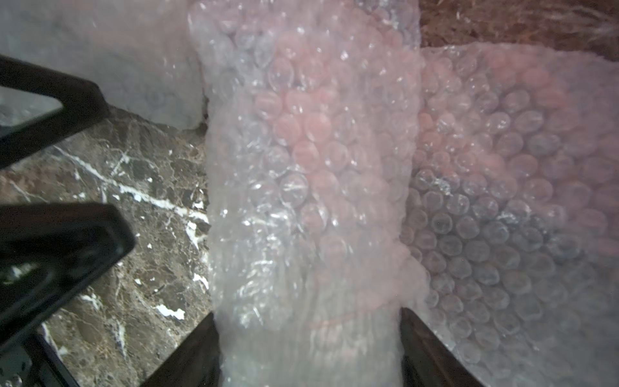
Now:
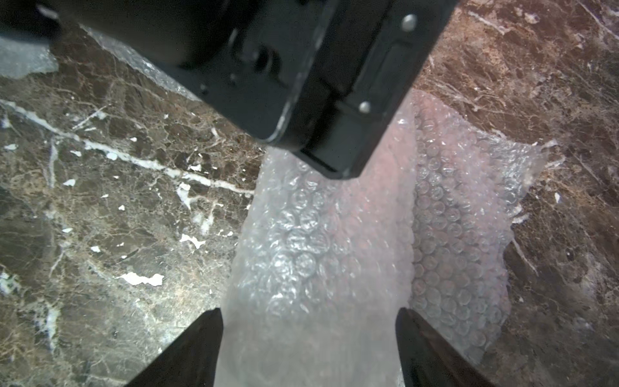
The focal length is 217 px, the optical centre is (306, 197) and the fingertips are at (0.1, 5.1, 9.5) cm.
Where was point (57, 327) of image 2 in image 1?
[125, 340]
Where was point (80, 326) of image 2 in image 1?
[137, 343]
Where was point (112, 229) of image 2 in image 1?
[146, 265]
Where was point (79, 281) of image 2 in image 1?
[131, 307]
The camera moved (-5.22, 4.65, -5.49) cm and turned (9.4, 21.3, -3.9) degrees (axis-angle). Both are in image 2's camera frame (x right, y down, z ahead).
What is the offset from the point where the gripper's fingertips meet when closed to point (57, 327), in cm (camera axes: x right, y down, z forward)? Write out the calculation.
Same point in image 1: (125, 340)
Lens distortion: small
Corrected for the turn = (125, 340) rotated by (-9.4, -21.3, 3.9) degrees = (-192, 502)
Disparity in x = -192 - 57 = -249 px
Pixels from centre = -192 - 306 = -498 px
Depth = (focal length * move right - pixels from centre * move ahead) / disparity = (217 * (-5.22) - (-498) * (-5.49)) / (-249) = (-1132.74 - 2734.02) / (-249) = -3866.76 / (-249) = 15.5 cm
Right of the camera ≈ -17.9 cm
Down from the camera ≈ 8.7 cm
From the fingertips = (right, down, depth) - fingertips = (-17.9, 8.7, 15.5) - (0.1, 5.1, 9.5) = (-18.0, 3.6, 6.0) cm
Between the fingers? no
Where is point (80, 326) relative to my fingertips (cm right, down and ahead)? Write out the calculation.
Same point in image 1: (137, 343)
Lens distortion: small
Corrected for the turn = (137, 343) rotated by (-9.4, -21.3, 3.9) degrees = (-154, 500)
Disparity in x = -154 - 80 = -234 px
Pixels from centre = -154 - 306 = -460 px
Depth = (focal length * move right - pixels from centre * move ahead) / disparity = (217 * (-5.22) - (-460) * (-5.49)) / (-234) = (-1132.74 - 2525.4) / (-234) = -3658.14 / (-234) = 15.6 cm
Right of the camera ≈ -16.3 cm
Down from the camera ≈ 8.7 cm
From the fingertips = (right, down, depth) - fingertips = (-16.3, 8.7, 15.6) - (0.1, 5.1, 9.5) = (-16.4, 3.6, 6.1) cm
Between the fingers? no
